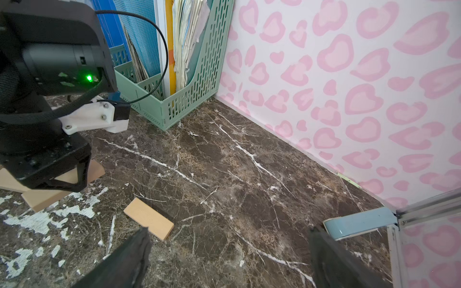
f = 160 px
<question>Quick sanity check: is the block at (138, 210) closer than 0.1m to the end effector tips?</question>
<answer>No</answer>
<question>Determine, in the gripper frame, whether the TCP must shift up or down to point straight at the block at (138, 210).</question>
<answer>Down</answer>
